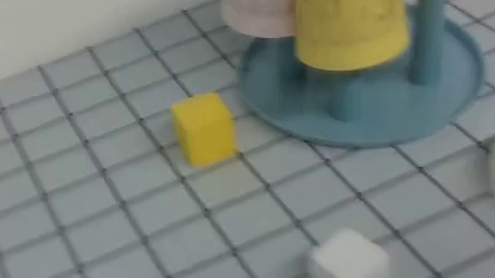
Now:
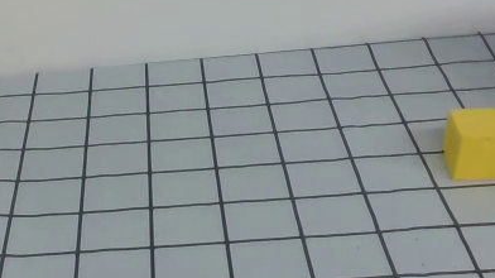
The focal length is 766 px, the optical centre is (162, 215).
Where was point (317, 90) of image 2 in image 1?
[55, 109]
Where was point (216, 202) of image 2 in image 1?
out of view
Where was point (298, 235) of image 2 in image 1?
[74, 267]
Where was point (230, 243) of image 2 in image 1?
out of view
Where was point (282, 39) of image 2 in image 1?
[8, 67]
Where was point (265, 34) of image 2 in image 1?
out of view
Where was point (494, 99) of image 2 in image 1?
[210, 75]
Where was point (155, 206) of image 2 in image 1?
out of view
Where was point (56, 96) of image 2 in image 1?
out of view
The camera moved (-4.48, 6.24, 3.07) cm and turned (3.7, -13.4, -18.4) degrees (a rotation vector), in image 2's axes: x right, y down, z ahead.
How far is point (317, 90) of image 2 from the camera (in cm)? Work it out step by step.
In image 1: (55, 109)
Lens distortion: small
With the camera's turn undone = (55, 109) rotated by (-3.7, 13.4, 18.4) degrees = (263, 159)
Parallax in y = 159 − 90 = 69 px
Pixels from centre = 159 − 215 = -56 px
Depth = (focal length × move down − pixels from centre × move ahead) / parallax = (766 × 6.24 − (-56) × 3.07) / 69 = (4779.84 − (-171.92)) / 69 = 4951.76 / 69 = 71.8 cm
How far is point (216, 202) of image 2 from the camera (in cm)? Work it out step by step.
In image 1: out of view, so can't triangulate
Depth ≈ 60.1 cm
